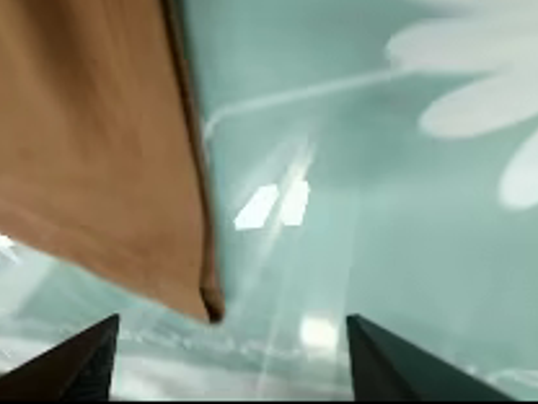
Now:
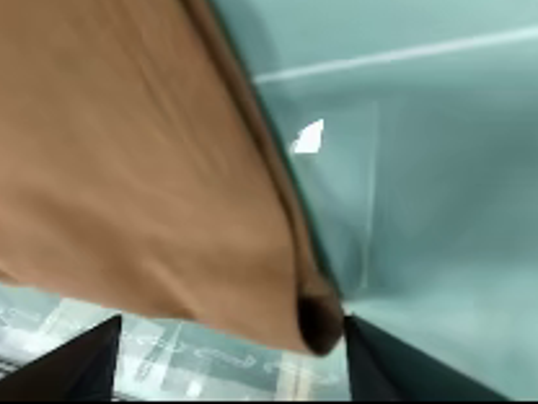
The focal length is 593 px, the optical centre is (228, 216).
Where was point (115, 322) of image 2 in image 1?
on the gripper
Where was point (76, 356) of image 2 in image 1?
on the gripper
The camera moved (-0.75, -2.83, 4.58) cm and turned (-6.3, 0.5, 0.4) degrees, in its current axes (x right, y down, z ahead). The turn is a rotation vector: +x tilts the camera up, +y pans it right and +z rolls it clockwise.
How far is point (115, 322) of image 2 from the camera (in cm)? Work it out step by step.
Same point in image 1: it moves with the camera, so can't triangulate
Depth ≈ 18.9 cm
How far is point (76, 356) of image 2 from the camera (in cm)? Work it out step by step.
Same point in image 1: it moves with the camera, so can't triangulate
Depth ≈ 15.8 cm
